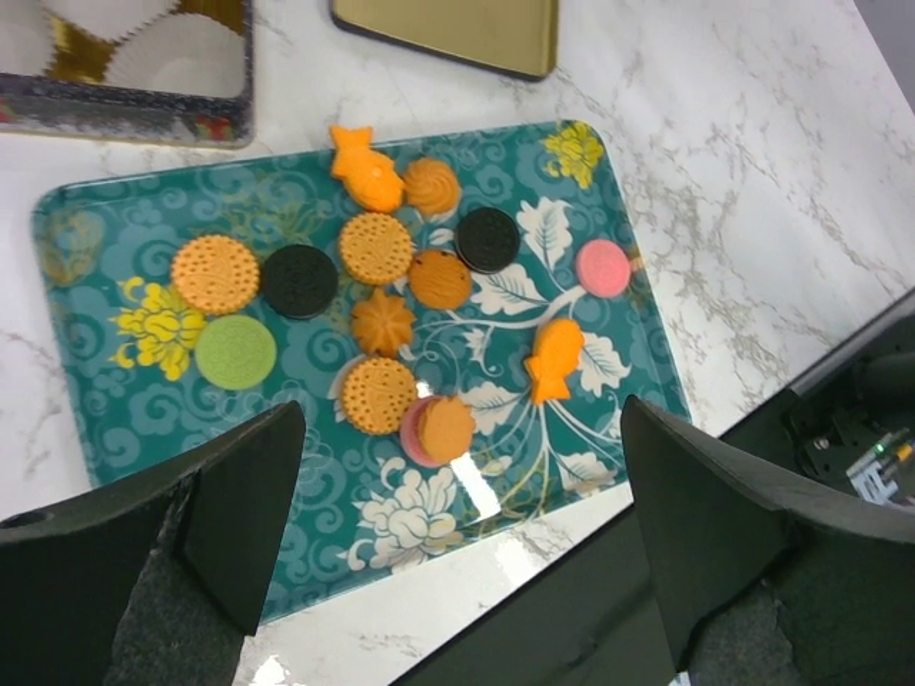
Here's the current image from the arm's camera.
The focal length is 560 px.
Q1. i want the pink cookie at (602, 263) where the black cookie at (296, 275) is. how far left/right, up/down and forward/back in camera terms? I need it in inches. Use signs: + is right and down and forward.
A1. -8.0, 0.7, -3.0

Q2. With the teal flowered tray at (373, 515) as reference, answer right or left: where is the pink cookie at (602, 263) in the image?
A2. right

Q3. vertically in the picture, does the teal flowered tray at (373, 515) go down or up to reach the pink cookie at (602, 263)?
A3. up

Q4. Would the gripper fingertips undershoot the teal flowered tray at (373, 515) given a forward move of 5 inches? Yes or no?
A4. no

